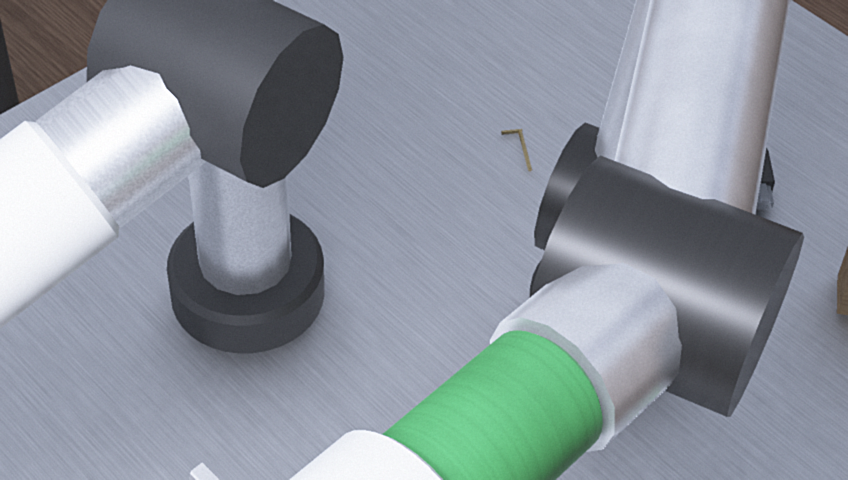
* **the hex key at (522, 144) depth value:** 108 cm
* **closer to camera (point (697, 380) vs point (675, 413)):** point (697, 380)
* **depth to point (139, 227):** 103 cm
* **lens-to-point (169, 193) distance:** 105 cm
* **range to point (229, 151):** 63 cm
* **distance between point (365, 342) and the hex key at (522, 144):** 19 cm
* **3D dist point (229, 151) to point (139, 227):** 41 cm
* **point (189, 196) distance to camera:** 105 cm
